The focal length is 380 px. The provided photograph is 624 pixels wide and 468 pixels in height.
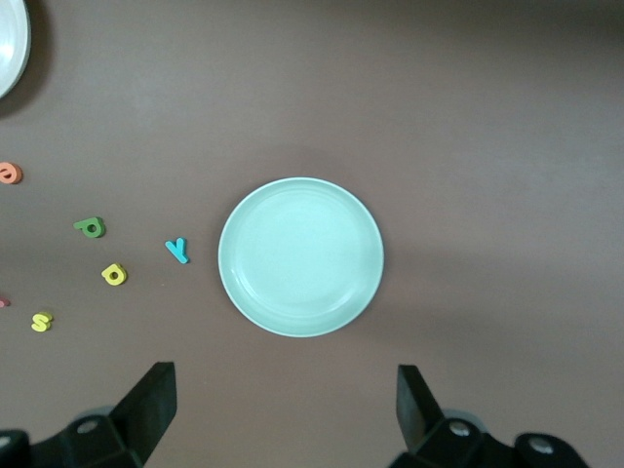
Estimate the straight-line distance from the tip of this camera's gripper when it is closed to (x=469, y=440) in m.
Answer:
0.083

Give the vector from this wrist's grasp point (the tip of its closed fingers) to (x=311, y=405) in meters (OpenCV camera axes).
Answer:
(0.007, 0.174, 0.355)

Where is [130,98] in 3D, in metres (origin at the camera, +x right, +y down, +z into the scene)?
(-0.221, -0.164, 0.449)

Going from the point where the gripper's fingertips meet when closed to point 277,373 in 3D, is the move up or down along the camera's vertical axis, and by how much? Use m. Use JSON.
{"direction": "down", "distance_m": 0.128}

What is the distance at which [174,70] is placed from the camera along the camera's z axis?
1.453 feet

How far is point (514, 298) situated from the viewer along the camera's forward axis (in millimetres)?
490

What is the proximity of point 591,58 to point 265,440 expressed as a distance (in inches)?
25.22

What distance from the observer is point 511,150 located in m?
0.457

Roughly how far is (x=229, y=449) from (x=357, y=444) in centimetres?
18.2

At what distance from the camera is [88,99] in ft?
1.474

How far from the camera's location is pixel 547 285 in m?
0.486

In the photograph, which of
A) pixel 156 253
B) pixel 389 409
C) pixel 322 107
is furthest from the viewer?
pixel 389 409

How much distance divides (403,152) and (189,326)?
0.354 metres

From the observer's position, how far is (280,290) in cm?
48.3

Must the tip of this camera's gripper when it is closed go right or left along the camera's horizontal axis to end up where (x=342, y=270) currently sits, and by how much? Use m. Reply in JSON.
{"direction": "right", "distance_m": 0.046}

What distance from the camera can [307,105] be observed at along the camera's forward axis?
0.449 meters

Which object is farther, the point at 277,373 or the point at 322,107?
the point at 277,373

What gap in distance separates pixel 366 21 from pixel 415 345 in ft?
1.334

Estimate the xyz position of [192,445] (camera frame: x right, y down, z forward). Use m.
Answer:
(-0.174, 0.298, 0.533)

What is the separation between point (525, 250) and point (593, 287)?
0.107 meters

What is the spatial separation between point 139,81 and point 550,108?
19.35 inches

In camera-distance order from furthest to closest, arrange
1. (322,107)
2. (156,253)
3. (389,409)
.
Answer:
(389,409), (156,253), (322,107)

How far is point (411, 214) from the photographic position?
471 millimetres

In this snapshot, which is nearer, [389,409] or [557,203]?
[557,203]

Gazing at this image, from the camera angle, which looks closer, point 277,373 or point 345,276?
point 345,276

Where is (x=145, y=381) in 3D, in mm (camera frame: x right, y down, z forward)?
(-59, 51, 131)

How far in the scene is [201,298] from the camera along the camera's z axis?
0.493 m
